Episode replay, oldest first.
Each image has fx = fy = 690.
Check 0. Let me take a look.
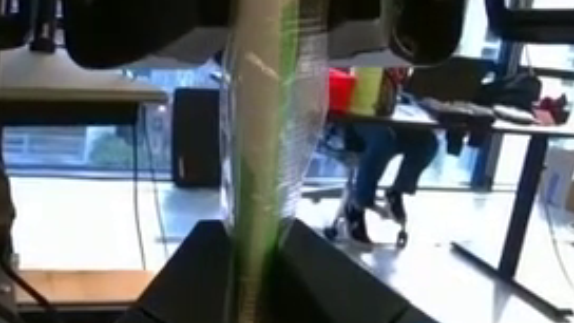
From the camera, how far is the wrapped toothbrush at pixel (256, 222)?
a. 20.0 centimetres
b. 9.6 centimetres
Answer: b. 9.6 centimetres
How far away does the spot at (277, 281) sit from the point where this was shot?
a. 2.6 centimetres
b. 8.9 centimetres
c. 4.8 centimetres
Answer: b. 8.9 centimetres
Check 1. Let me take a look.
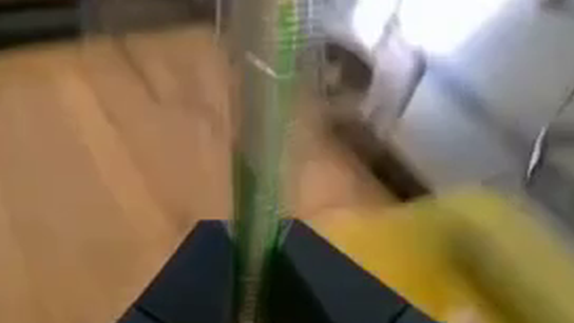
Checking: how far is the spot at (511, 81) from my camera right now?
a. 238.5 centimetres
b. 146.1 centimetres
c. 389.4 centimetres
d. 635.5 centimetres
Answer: a. 238.5 centimetres
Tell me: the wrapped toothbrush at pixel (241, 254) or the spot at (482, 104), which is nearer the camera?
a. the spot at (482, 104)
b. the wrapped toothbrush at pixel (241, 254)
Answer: b. the wrapped toothbrush at pixel (241, 254)
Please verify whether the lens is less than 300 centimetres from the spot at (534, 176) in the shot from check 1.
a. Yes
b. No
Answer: a. Yes
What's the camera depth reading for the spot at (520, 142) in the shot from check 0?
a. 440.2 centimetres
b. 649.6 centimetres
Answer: a. 440.2 centimetres
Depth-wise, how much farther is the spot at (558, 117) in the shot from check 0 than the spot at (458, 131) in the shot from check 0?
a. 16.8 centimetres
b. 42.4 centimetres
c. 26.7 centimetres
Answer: b. 42.4 centimetres
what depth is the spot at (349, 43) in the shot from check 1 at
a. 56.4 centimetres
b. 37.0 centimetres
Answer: a. 56.4 centimetres
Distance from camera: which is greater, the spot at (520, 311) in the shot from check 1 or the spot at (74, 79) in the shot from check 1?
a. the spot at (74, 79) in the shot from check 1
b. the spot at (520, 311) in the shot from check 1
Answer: a. the spot at (74, 79) in the shot from check 1
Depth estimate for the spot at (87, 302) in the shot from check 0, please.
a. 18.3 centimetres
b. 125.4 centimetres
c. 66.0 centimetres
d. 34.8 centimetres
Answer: c. 66.0 centimetres
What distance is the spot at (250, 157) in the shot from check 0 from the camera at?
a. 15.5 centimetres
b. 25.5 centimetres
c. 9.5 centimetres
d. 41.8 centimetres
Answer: c. 9.5 centimetres
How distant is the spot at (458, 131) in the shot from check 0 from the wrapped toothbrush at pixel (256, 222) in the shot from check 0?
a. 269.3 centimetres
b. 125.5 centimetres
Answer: a. 269.3 centimetres
